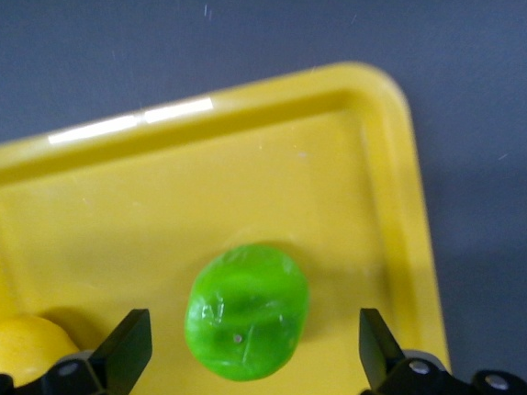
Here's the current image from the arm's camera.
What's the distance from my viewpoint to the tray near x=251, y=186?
24.1 cm

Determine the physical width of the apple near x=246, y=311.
6.6 cm

